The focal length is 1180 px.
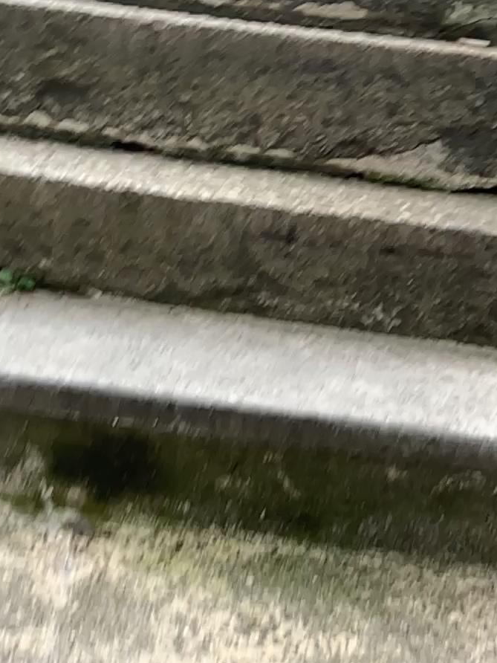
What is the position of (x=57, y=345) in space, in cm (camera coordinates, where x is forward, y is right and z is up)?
(129, -21, -2)

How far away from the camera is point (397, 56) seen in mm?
1626

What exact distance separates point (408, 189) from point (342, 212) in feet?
0.70

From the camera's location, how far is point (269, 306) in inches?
56.5

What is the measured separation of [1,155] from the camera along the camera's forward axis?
149 centimetres

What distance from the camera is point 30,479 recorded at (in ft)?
4.02

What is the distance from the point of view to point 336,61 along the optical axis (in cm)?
163

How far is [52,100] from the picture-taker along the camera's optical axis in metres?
1.65

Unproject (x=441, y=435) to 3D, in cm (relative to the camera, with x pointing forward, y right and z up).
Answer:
(119, 19, -10)

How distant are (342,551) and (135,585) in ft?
0.73

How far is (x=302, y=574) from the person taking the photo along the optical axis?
3.88 ft

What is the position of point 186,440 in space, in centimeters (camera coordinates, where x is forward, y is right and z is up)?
(121, -6, -11)

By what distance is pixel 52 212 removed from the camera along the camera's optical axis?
1426 mm

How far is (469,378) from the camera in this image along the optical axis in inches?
51.2
